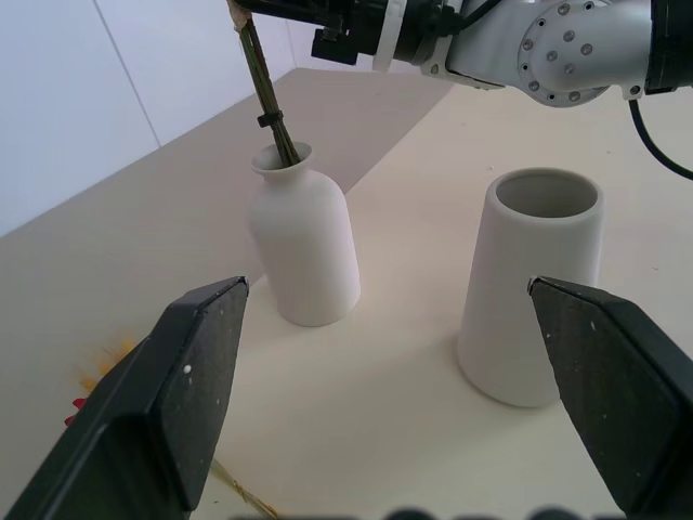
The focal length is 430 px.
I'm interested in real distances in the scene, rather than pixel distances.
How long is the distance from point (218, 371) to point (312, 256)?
0.246 m

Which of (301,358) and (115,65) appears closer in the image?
(301,358)

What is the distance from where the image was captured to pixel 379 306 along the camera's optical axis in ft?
1.217

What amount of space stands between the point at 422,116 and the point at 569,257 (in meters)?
0.511

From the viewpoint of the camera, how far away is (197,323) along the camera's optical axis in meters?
0.072

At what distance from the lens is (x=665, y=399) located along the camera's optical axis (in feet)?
0.198

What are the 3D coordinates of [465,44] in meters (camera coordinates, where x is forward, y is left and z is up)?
(0.251, -0.069, 0.130)

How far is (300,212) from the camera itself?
30.3 cm

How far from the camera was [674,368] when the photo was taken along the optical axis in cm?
6.2

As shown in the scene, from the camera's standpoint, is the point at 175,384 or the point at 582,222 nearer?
the point at 175,384

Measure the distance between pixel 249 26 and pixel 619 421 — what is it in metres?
0.270

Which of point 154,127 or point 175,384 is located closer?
point 175,384

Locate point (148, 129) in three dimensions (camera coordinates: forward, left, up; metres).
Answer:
(0.744, 0.354, 0.236)

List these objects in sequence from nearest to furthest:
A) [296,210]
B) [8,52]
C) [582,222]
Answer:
1. [582,222]
2. [296,210]
3. [8,52]

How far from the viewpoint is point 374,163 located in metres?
0.574

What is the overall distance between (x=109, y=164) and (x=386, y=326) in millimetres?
596

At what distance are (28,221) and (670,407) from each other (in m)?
0.778

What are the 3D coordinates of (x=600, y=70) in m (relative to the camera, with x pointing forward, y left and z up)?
(0.227, -0.136, 0.104)

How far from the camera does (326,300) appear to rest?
0.352m

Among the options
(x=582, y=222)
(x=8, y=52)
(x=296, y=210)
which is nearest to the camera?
(x=582, y=222)

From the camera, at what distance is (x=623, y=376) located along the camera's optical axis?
0.222 feet

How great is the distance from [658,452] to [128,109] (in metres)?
0.818

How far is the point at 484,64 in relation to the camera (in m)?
0.251
